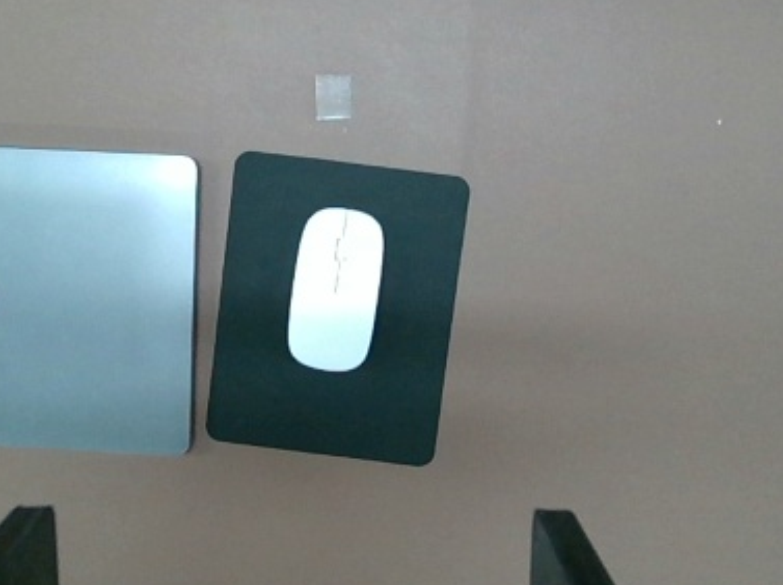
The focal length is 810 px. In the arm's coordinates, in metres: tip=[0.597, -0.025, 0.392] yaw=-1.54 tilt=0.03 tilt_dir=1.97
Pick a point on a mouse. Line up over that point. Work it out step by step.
Mouse: pixel (337, 262)
Where the gripper would land: (351, 256)
Error right in the picture ≈ -0.009 m
Error up in the picture ≈ -0.004 m
Picture right, in the arm's axes = (cos(yaw), sin(yaw)) = (cos(-1.54), sin(-1.54)) = (0.031, -1.000)
Picture up, in the arm's axes = (-sin(yaw), cos(yaw)) = (1.000, 0.031)
Move = error right × picture right + error up × picture up = -0.009 × (0.031, -1.000) + (-0.004) × (1.000, 0.031) = (-0.004, 0.009) m
Target = tip + move = (0.597, -0.025) + (-0.004, 0.009) = (0.593, -0.016) m
Distance to move = √((-0.004)² + 0.009²) = 0.010 m
Lined up to begin with (within 0.02 m)? 0.010 < 0.02, so yes
